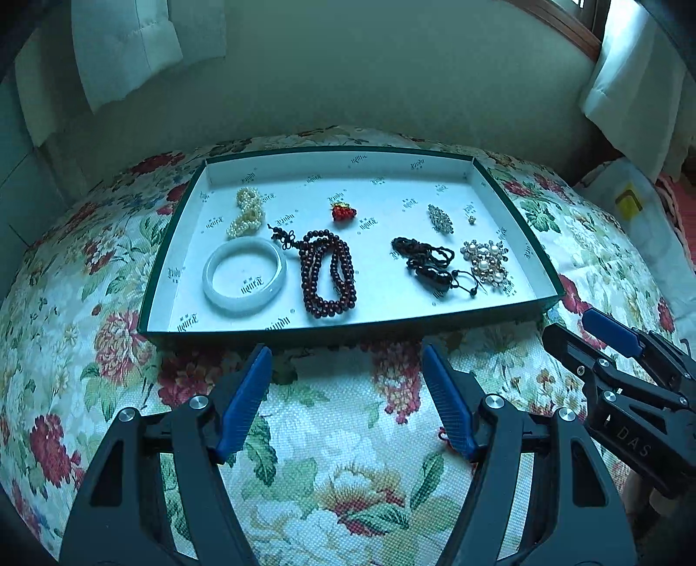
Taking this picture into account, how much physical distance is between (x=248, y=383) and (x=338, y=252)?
14.1cm

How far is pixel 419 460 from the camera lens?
13.5cm

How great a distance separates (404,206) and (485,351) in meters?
0.164

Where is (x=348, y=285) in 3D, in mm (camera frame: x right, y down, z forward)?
(0, 3, 191)

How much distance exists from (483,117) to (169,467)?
2.313 ft

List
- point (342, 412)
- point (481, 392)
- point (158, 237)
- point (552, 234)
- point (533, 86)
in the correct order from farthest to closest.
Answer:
point (533, 86)
point (552, 234)
point (158, 237)
point (342, 412)
point (481, 392)

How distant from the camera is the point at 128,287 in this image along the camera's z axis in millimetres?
188

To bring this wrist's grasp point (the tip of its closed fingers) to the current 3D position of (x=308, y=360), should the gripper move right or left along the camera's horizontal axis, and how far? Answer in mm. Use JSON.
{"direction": "left", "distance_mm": 26}

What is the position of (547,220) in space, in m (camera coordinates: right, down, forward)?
(0.281, -0.085, 0.293)

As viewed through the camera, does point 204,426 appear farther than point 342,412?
No

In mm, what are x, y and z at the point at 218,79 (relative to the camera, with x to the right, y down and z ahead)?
(-222, -346, 322)

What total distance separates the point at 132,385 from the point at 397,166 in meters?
0.343

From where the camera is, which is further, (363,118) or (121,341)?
(363,118)

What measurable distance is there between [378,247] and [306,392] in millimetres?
133

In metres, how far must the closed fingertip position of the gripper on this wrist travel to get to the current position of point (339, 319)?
0.058

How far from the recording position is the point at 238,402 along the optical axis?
0.257 ft

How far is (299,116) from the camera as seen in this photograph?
0.414 m

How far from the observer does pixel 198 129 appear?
0.376 metres

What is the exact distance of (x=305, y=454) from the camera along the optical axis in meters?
0.134

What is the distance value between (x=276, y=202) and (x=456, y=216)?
0.624 ft

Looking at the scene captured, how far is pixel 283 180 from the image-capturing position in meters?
0.280

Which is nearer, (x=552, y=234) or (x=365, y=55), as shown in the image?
(x=552, y=234)

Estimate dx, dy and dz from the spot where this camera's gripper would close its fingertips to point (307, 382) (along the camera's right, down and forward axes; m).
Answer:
(-0.025, 0.030, 0.031)

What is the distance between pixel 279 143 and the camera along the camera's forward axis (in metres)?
0.367

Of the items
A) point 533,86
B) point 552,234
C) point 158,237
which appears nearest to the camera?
point 158,237

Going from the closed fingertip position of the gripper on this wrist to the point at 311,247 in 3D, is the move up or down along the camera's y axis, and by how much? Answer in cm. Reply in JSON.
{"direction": "up", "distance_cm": 6.2}

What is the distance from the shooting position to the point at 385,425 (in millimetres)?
148
